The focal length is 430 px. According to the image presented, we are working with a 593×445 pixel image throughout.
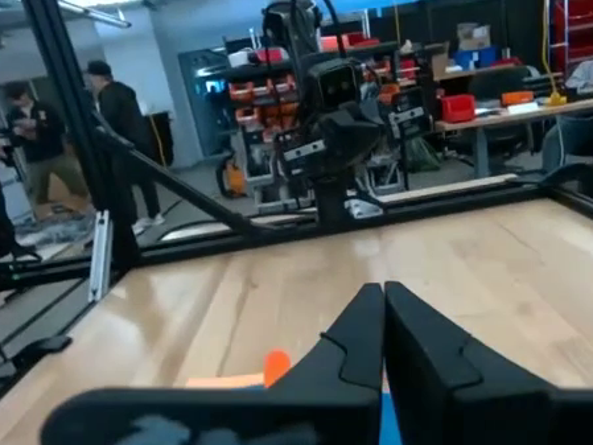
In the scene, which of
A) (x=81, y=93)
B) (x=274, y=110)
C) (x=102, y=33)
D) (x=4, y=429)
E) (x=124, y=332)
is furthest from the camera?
(x=102, y=33)

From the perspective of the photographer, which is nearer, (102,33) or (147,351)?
(147,351)

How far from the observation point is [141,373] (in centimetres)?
44.4

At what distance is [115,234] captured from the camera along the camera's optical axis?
0.726 m

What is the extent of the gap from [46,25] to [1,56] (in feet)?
16.888

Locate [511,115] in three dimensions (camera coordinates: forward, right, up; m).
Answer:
(2.086, 1.107, 0.551)

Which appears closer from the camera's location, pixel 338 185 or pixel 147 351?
pixel 147 351

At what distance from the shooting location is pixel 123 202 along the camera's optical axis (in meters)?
0.727

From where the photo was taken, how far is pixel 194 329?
509mm

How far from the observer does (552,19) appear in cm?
335.5

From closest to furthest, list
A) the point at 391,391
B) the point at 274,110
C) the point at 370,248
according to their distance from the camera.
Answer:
the point at 391,391 < the point at 370,248 < the point at 274,110

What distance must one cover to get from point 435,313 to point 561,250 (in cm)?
51.5

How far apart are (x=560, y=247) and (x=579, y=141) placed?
2.451 meters

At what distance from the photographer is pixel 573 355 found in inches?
12.92

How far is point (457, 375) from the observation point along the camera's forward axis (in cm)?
5.8

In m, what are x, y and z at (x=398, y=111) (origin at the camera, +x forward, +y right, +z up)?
(0.511, 0.125, 0.135)

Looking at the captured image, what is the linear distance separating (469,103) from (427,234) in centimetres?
181.7

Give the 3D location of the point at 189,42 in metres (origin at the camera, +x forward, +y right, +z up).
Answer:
(4.933, -1.188, 2.022)

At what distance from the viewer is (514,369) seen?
0.059 m

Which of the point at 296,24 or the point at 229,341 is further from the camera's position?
the point at 296,24

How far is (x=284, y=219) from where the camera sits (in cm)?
76.9

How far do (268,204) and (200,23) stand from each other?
3.500 meters

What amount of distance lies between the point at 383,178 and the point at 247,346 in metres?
1.833
